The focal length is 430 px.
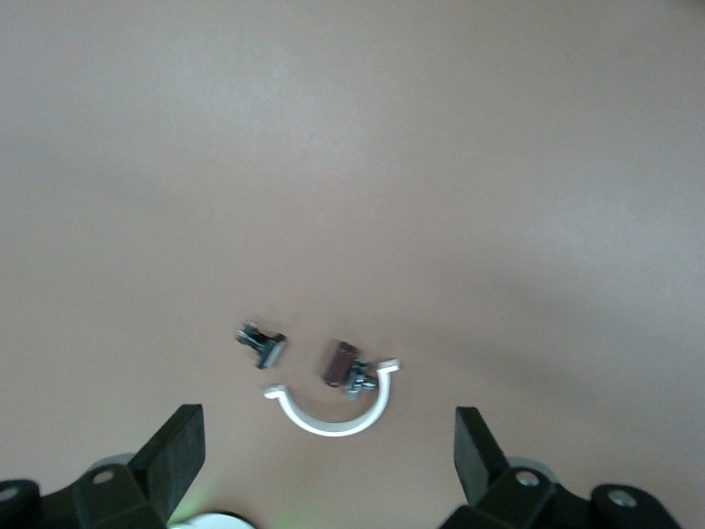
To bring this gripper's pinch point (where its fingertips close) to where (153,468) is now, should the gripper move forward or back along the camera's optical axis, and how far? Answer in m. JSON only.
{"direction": "back", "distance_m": 0.050}

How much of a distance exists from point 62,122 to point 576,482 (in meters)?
0.92

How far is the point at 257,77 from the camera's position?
563 millimetres

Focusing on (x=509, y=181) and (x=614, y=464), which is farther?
(x=614, y=464)

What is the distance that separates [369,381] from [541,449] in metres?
0.28

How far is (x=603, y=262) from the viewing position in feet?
1.88

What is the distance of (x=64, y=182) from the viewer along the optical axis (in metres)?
0.61

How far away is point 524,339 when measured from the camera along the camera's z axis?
1.973 feet

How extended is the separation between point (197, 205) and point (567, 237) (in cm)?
51.2

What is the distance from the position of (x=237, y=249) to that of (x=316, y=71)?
0.871ft

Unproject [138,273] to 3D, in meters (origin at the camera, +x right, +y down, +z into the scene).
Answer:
(-0.324, 0.007, 0.632)

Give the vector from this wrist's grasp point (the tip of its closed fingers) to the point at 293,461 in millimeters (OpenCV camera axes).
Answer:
(-88, 240, 506)

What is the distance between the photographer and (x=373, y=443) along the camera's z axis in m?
0.65

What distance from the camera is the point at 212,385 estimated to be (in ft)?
2.15

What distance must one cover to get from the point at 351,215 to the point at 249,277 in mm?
174

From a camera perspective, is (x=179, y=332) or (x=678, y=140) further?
(x=179, y=332)

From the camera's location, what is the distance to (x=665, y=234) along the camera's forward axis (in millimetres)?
558

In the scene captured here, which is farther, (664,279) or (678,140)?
(664,279)

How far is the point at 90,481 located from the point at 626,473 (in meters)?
0.75

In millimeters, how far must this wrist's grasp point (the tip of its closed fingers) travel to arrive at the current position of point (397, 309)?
450

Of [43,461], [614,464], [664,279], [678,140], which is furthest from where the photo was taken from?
[43,461]

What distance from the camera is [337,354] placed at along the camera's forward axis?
1.987 feet

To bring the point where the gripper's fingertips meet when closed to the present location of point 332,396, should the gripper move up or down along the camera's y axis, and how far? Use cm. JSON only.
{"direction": "down", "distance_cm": 12.9}

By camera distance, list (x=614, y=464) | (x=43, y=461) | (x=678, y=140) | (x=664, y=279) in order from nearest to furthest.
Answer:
(x=678, y=140) → (x=664, y=279) → (x=614, y=464) → (x=43, y=461)

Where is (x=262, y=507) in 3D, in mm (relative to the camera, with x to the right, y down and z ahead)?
(-152, 389, 691)

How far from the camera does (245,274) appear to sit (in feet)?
2.03

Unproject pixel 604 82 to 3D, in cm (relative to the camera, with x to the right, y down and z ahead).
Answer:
(31.0, -23.4, 52.9)
